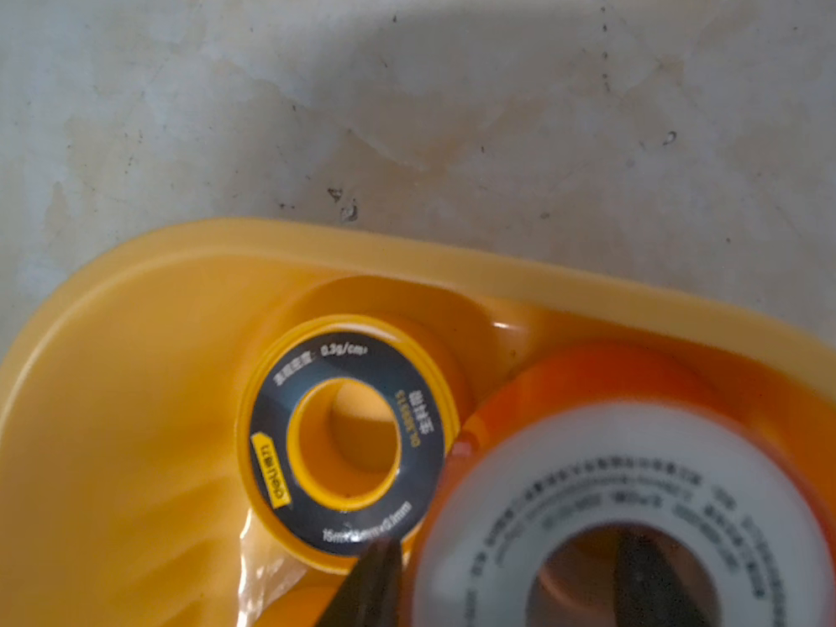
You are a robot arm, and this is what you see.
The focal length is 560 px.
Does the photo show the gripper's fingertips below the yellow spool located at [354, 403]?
yes
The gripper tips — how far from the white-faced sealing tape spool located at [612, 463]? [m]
0.029 m
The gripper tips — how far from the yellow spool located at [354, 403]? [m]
0.061 m
